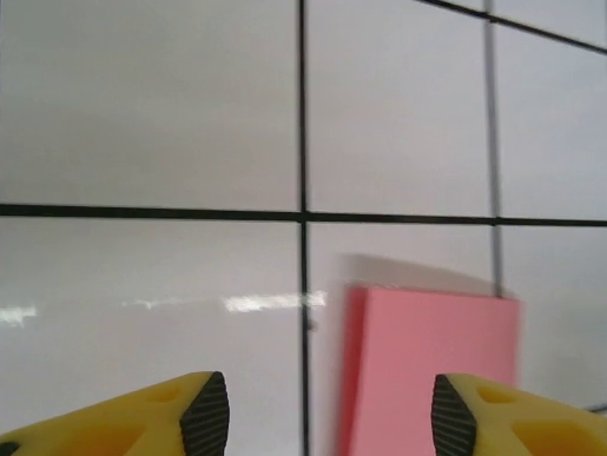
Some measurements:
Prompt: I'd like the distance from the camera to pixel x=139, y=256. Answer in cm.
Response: 15.3 cm

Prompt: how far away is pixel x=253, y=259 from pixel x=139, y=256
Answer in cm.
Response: 3.9 cm

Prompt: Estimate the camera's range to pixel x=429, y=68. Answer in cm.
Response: 20.6 cm

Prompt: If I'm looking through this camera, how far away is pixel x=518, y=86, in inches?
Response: 9.0 in

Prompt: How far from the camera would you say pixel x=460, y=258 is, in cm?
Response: 20.8 cm

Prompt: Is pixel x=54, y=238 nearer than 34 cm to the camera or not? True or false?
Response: true

